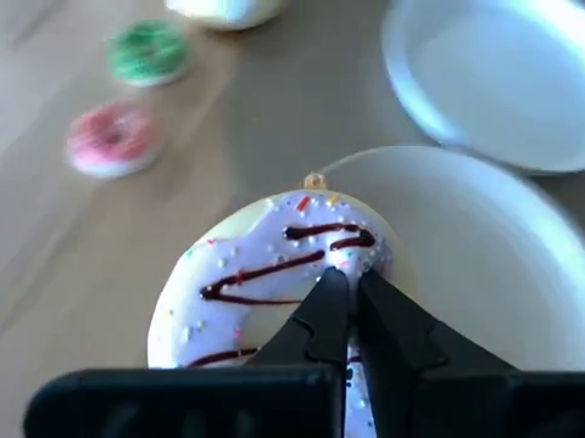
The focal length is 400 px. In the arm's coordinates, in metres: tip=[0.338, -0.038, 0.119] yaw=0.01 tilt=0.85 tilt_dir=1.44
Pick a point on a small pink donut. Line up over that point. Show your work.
Small pink donut: at (113, 147)
Spot straight below the gripper: (308, 360)
Error right in the image ≈ -0.119 m
Error up in the image ≈ 0.112 m
Image right, in the arm's axes = (cos(yaw), sin(yaw)) = (cos(0.01), sin(0.01)) = (1.000, 0.010)
Image up, in the arm's axes = (-sin(yaw), cos(yaw)) = (-0.010, 1.000)
Move = error right · image right + error up · image up = -0.119 · (1.000, 0.010) + 0.112 · (-0.010, 1.000) = (-0.120, 0.111) m
Goal = tip + move = (0.338, -0.038) + (-0.120, 0.111) = (0.218, 0.073) m
Distance to move = √((-0.120)² + 0.111²) = 0.163 m
Lined up before moving (within 0.02 m)? 0.163 ≥ 0.02, so no
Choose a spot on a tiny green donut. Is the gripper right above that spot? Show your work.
Tiny green donut: at (148, 55)
Spot straight below the gripper: (308, 360)
Error right in the image ≈ -0.112 m
Error up in the image ≈ 0.183 m
Image right, in the arm's axes = (cos(yaw), sin(yaw)) = (cos(0.01), sin(0.01)) = (1.000, 0.010)
Image up, in the arm's axes = (-sin(yaw), cos(yaw)) = (-0.010, 1.000)
Move = error right · image right + error up · image up = -0.112 · (1.000, 0.010) + 0.183 · (-0.010, 1.000) = (-0.114, 0.182) m
Goal = tip + move = (0.338, -0.038) + (-0.114, 0.182) = (0.224, 0.144) m
Distance to move = √((-0.114)² + 0.182²) = 0.215 m
Lined up (within 0.02 m)? 0.215 ≥ 0.02, so no
